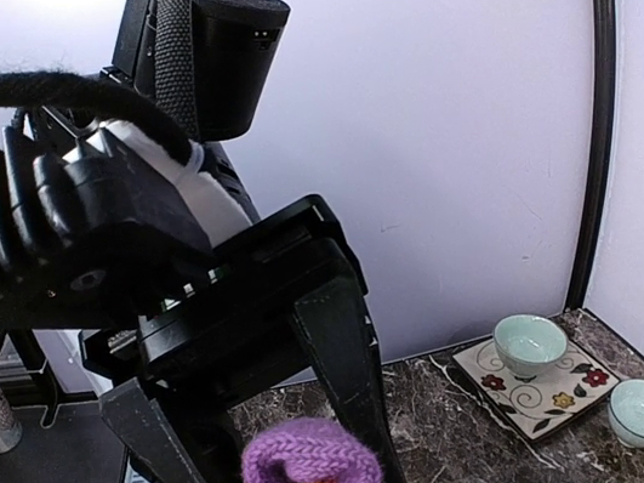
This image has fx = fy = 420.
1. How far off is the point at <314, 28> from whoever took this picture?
19.0in.
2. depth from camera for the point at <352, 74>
20.3in.
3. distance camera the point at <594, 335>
24.9in.
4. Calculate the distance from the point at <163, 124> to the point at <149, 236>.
1.1in.
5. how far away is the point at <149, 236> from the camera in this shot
2.5in.
